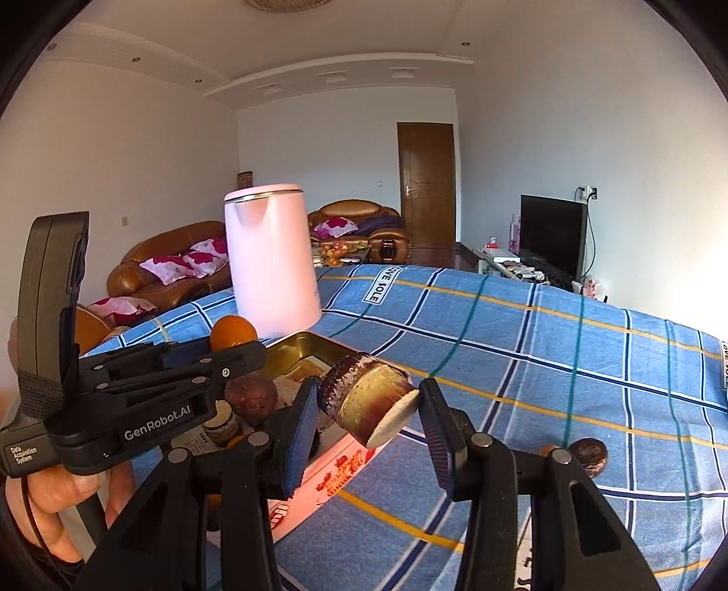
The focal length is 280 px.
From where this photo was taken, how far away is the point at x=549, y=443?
7.3in or so.
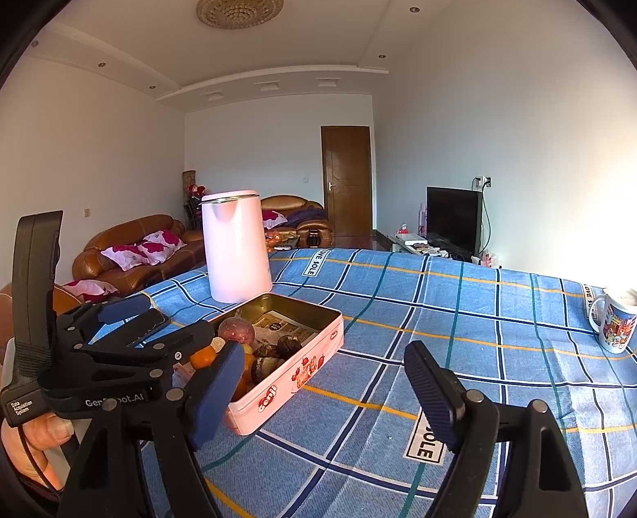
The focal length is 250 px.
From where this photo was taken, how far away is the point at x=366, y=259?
20.8in or so.
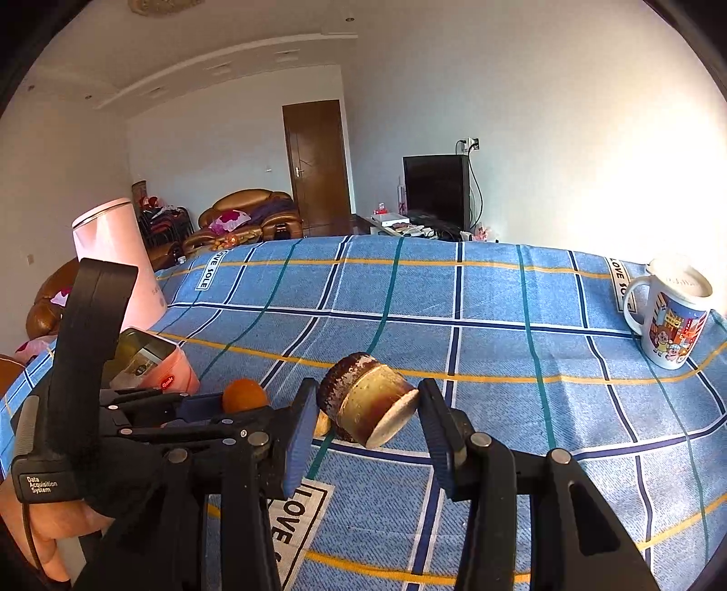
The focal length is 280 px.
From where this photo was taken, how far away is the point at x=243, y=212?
126.7in or so.
